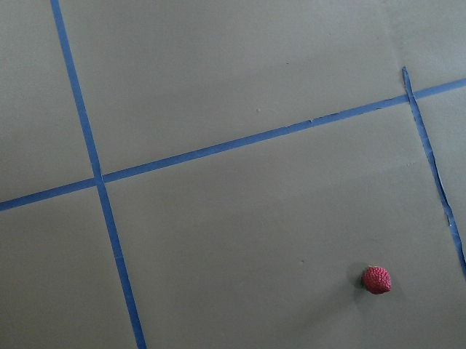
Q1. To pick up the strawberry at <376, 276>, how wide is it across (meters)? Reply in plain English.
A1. The width of the strawberry at <376, 276> is 0.030 meters.

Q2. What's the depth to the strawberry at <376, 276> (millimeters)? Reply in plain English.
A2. From the viewpoint of this photo, the strawberry at <376, 276> is 384 millimeters away.

